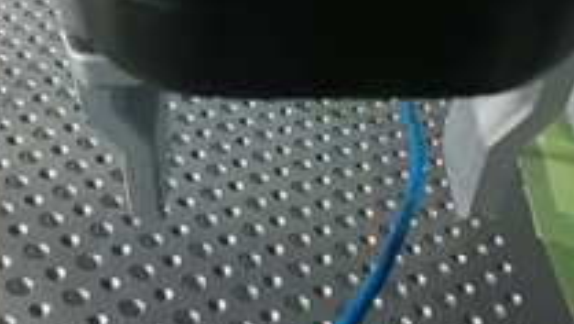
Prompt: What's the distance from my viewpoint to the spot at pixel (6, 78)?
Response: approximately 40.7cm

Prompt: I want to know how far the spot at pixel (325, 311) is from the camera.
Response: approximately 31.3cm

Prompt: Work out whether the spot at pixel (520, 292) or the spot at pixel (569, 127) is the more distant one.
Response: the spot at pixel (569, 127)

